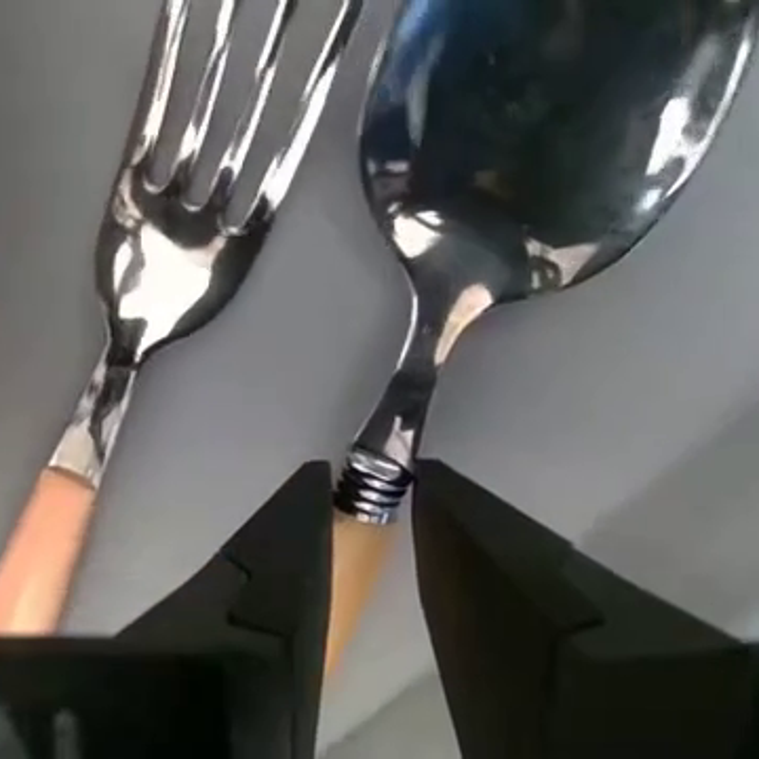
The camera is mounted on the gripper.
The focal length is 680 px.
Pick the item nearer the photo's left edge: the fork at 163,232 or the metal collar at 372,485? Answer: the fork
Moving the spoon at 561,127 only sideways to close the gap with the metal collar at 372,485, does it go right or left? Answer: left
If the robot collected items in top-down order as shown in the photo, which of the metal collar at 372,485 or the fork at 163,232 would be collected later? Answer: the metal collar
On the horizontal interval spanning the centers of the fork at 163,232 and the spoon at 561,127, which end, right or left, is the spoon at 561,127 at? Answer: right
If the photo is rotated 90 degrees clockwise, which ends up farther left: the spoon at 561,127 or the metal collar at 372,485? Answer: the metal collar
